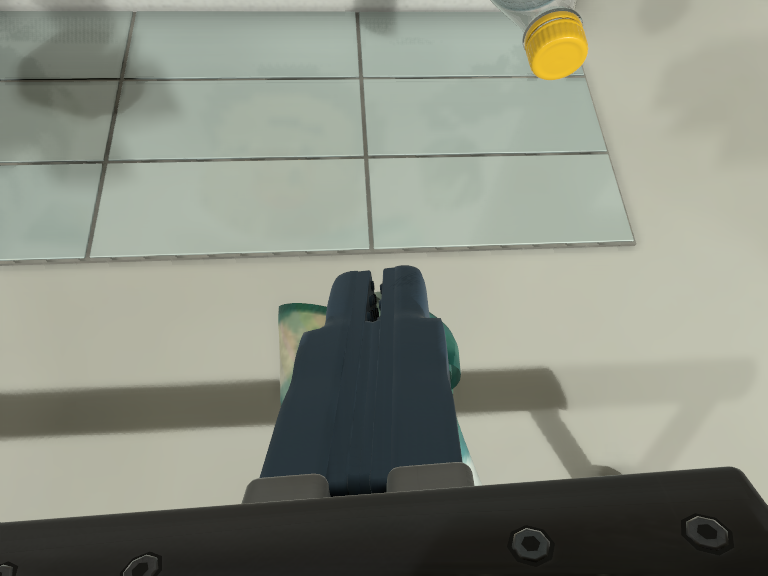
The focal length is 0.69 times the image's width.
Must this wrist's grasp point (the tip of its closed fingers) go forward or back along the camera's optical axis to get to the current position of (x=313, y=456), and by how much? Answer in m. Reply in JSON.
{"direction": "back", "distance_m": 0.068}

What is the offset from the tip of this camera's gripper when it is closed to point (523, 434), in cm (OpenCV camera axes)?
(8.9, 8.7, 19.2)

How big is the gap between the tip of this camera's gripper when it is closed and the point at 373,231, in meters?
0.250

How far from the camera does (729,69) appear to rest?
0.498 m

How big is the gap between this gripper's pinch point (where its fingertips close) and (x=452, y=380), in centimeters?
3.3

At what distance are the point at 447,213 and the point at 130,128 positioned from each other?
10.22 inches

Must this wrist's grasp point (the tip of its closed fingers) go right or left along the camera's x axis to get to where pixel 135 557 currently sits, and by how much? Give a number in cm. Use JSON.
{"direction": "left", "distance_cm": 2.9}

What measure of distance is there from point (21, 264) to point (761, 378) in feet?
1.701

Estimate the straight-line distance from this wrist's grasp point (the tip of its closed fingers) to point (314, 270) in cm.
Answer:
24.1

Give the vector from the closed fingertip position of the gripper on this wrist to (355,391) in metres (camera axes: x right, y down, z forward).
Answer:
(-0.005, 0.013, -0.053)

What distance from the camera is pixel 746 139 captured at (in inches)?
18.20

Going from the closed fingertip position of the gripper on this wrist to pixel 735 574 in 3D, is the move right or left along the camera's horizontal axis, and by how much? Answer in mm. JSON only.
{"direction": "right", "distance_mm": 33}

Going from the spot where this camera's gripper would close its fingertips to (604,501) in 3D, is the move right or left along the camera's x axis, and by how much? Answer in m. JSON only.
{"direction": "right", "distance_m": 0.025}

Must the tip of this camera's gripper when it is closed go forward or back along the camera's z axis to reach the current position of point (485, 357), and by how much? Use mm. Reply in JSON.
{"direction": "forward", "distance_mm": 213}

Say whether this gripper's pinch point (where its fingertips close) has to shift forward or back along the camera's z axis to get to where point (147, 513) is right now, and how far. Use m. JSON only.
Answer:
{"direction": "back", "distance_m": 0.085}

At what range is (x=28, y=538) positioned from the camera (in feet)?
0.220

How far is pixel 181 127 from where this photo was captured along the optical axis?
0.431 m

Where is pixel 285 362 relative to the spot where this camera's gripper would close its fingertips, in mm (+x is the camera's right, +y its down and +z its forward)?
(-55, 35, 149)

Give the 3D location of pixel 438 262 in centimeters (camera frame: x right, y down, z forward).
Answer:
(4.0, -1.9, 39.6)

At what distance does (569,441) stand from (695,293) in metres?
0.153
